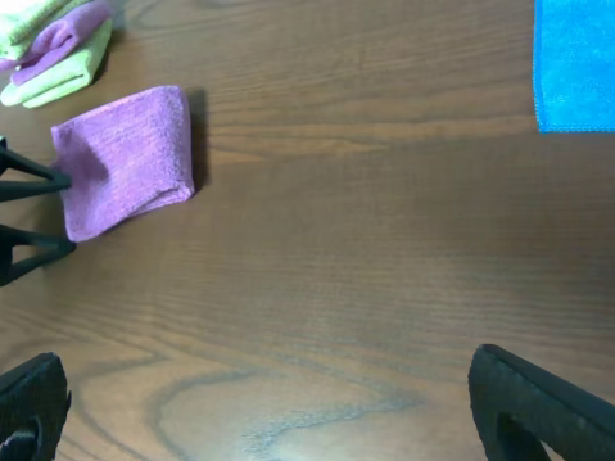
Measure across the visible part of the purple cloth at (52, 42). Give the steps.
True size ≈ 4.1 cm
Endpoints: (44, 29), (62, 58)
Size in pixels = sqrt((62 - 44)^2 + (58 - 29)^2) = 34 px
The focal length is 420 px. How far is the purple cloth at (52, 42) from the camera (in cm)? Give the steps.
Depth = focal length * true size / size in pixels = 420 * 4.1 / 34 = 50.6 cm
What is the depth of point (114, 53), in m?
0.558
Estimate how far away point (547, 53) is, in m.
0.288
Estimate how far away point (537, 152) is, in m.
0.269
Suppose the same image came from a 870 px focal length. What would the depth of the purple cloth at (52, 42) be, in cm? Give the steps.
Depth = focal length * true size / size in pixels = 870 * 4.1 / 34 = 104.9 cm
